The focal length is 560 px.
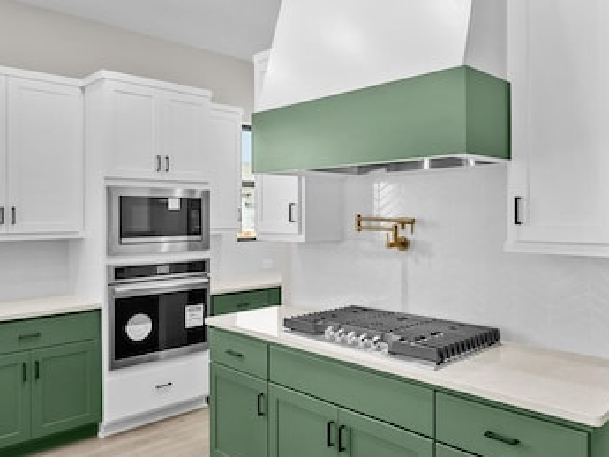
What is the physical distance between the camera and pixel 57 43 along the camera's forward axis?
411cm

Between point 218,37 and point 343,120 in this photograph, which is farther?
point 218,37

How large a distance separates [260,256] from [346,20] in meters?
3.28

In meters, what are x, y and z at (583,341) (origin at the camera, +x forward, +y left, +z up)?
(2.15, -1.11, -0.45)

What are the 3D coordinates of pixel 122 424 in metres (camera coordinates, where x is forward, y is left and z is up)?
(3.93, 1.21, -1.31)

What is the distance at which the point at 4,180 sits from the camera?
364cm

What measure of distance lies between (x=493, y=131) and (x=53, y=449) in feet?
10.9

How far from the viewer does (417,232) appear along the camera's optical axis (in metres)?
2.77

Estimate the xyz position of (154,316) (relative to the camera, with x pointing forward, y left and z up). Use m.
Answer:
(3.98, 1.02, -0.60)

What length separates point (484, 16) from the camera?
197 centimetres

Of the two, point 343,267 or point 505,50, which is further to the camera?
point 343,267

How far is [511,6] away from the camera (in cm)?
202

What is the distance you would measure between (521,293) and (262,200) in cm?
164

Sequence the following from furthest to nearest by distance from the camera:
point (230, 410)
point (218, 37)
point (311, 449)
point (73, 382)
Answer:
point (218, 37), point (73, 382), point (230, 410), point (311, 449)

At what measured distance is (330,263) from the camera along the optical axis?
3254 millimetres

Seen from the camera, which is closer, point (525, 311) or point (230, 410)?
point (525, 311)

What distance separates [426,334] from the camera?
2317 mm

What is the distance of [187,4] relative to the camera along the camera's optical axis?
3.89 m

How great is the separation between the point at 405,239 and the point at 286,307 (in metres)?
0.94

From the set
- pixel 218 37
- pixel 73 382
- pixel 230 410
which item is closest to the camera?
pixel 230 410

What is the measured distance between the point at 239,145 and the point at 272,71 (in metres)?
2.15

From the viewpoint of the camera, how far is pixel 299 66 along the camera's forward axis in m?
2.61

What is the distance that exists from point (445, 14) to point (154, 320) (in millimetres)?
2879
